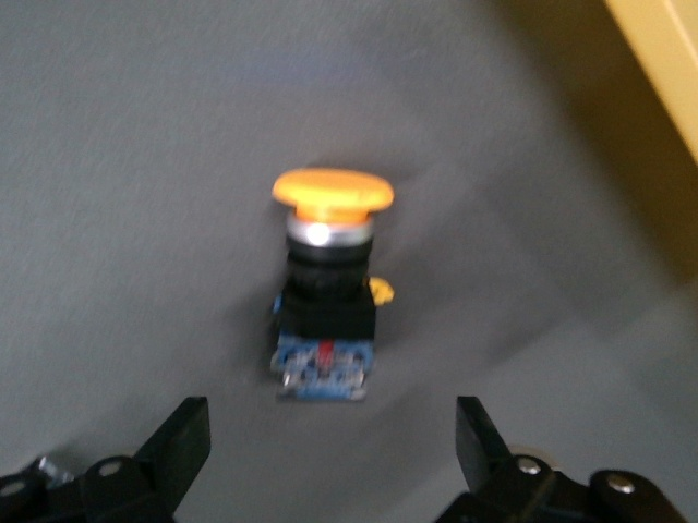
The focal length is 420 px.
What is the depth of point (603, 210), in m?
0.170
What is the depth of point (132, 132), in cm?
14.2
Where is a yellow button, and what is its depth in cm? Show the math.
Pixel: (323, 195)
Edge pixels: (273, 190), (392, 201)
Span in the image = sqrt((392 - 273)^2 + (201 - 190)^2) = 120 px
Physical span: about 4.0 cm
Depth = focal length * physical span / span in the image = 420 * 4.0 / 120 = 14.0 cm
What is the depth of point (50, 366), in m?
0.163
